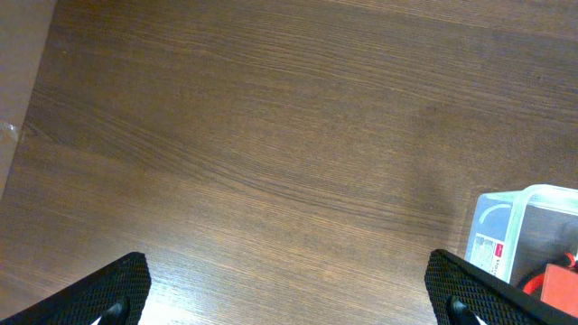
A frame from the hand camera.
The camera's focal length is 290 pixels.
How far to the side of the end effector does the container at pixel 510,225 lie in mm? Just the number. Count right as positive.
Answer:
+195
Robot self-check: advance 330mm in gripper direction; still short of the container at pixel 510,225? True or false?
Answer:
false
